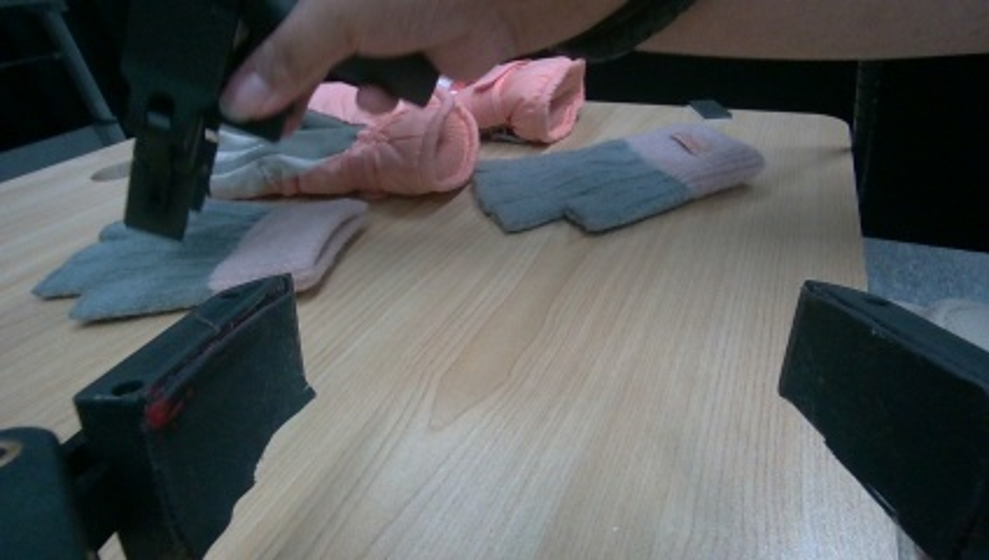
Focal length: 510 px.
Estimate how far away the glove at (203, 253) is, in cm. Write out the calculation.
Real size ≈ 16.3 cm
Opposite edges: (45, 278), (359, 229)
Apparent size = sqrt((359 - 45)^2 + (278 - 229)^2) = 318 px
Distance = focal length * real size / apparent size = 510 * 16.3 / 318 = 26.1 cm
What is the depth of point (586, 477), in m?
0.147
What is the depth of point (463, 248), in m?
0.264
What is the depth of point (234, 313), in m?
0.079
